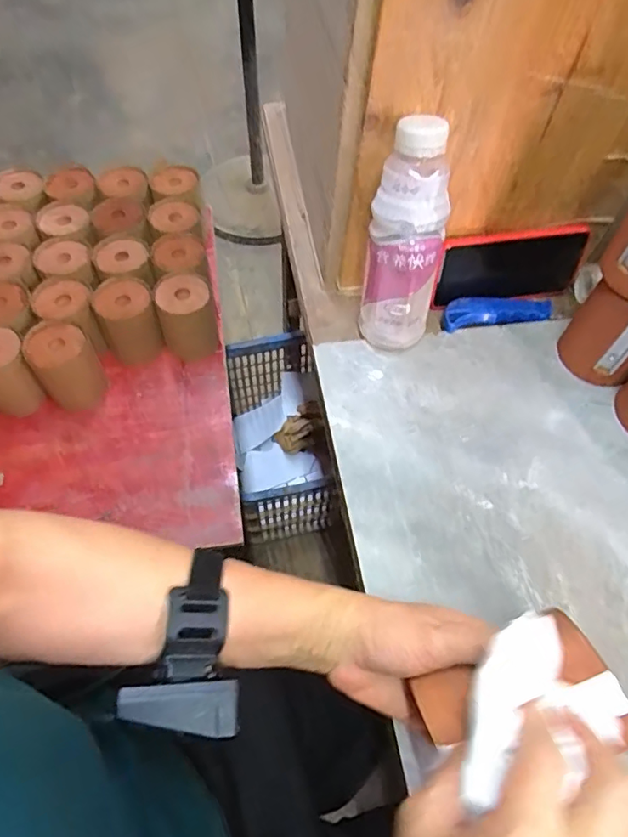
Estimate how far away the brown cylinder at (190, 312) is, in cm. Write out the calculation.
Edge pixels: (176, 274), (199, 359)
Actual size: about 13.6 cm
Apparent size = sqrt((199 - 176)^2 + (359 - 274)^2) = 88 px
Focal length: about 530 px
Distance = focal length * actual size / apparent size = 530 * 13.6 / 88 = 81.9 cm
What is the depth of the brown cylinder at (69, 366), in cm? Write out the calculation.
Edge pixels: (39, 323), (93, 408)
Actual size: about 14.5 cm
Apparent size = sqrt((93 - 39)^2 + (408 - 323)^2) = 101 px
Distance = focal length * actual size / apparent size = 530 * 14.5 / 101 = 76.1 cm
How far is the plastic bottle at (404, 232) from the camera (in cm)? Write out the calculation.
Edge pixels: (420, 114), (395, 350)
Actual size: about 21.2 cm
Apparent size = sqrt((420 - 395)^2 + (350 - 114)^2) = 237 px
Distance = focal length * actual size / apparent size = 530 * 21.2 / 237 = 47.4 cm
